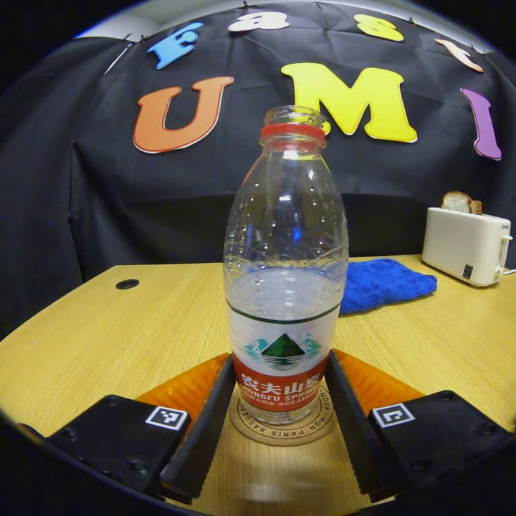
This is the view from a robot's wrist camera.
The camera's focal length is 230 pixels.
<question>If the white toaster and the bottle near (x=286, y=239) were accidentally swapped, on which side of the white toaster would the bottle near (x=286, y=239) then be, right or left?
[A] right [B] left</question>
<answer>[A] right</answer>
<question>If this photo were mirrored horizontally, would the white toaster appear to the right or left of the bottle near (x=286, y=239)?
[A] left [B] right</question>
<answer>[A] left</answer>
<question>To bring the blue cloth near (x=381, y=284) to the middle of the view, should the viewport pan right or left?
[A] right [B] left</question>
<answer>[A] right</answer>
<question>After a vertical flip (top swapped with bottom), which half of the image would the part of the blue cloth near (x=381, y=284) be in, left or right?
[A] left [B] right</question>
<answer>[B] right</answer>
